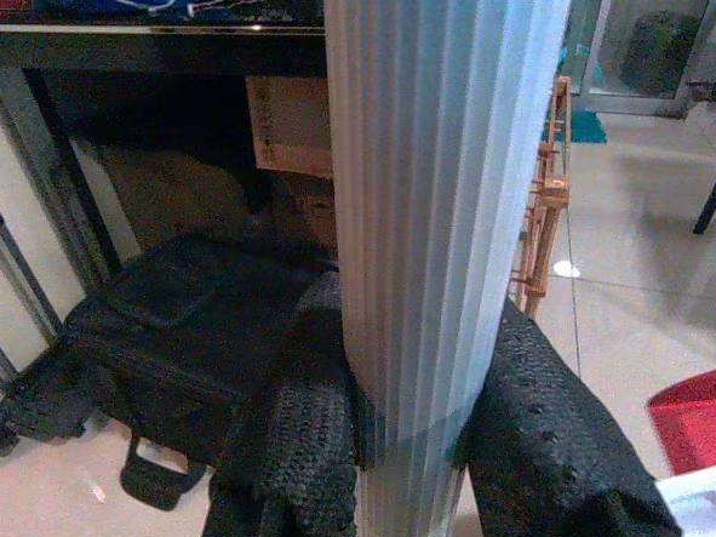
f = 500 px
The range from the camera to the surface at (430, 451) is 0.072 metres.
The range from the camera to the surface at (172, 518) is 0.854 metres.
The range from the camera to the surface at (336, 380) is 0.069 metres.
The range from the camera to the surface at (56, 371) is 0.990 metres.
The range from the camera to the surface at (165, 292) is 0.953 metres.
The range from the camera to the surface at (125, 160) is 1.109 metres.
